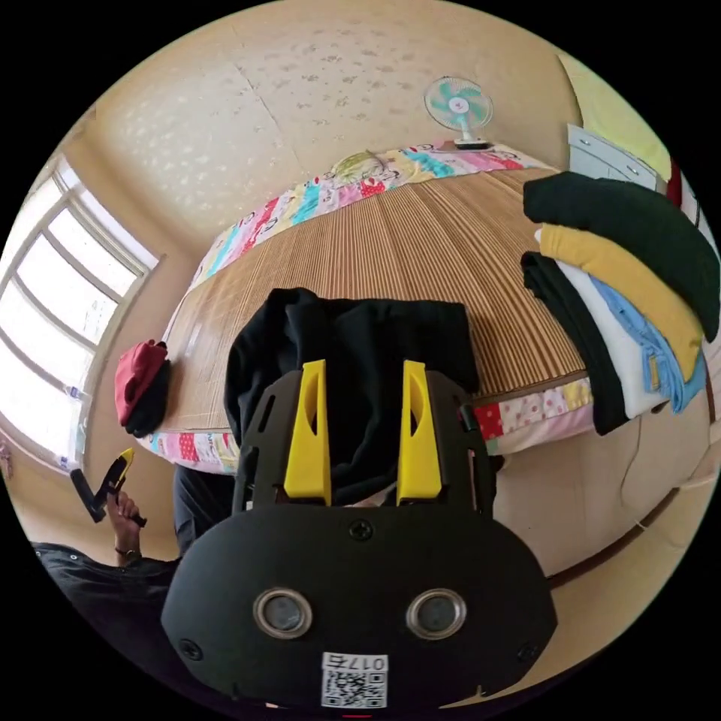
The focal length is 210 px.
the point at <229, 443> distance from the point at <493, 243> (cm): 74.8
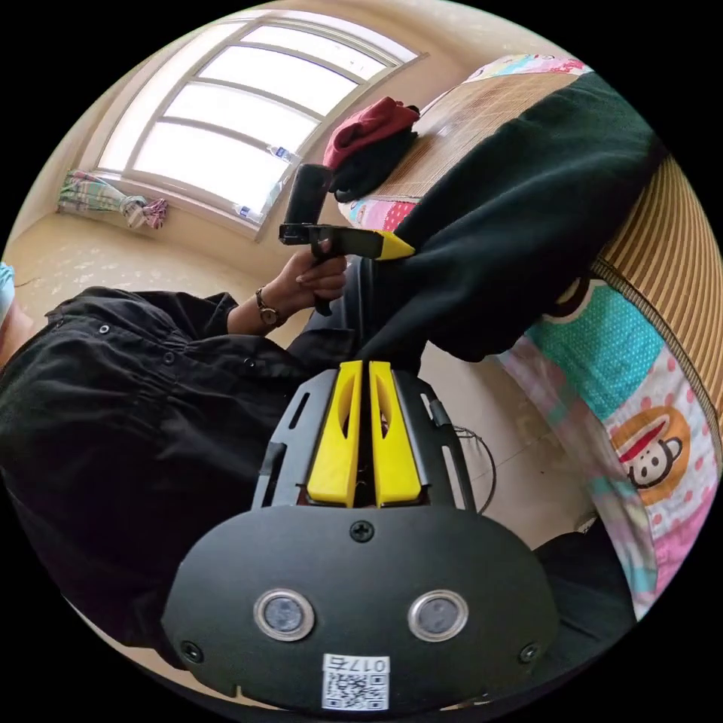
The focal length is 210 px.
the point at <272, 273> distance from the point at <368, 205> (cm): 125.4
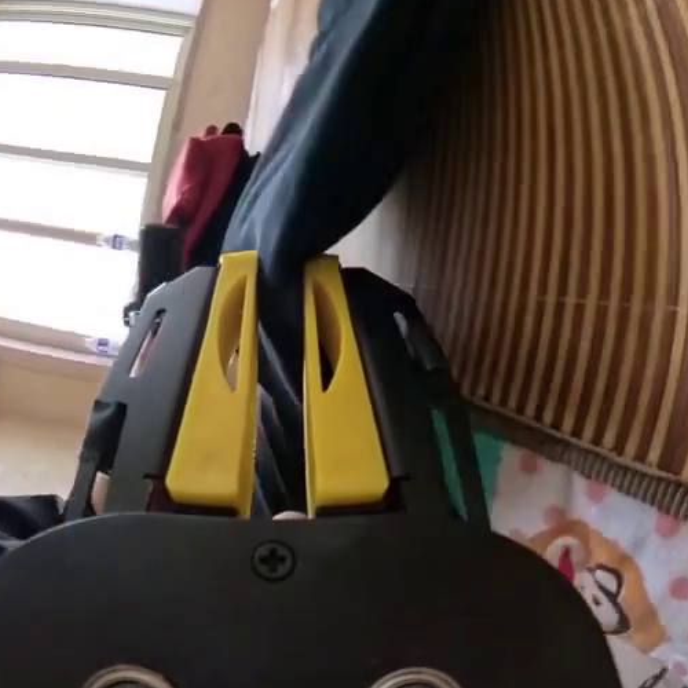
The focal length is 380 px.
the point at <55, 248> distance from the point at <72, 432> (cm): 90.0
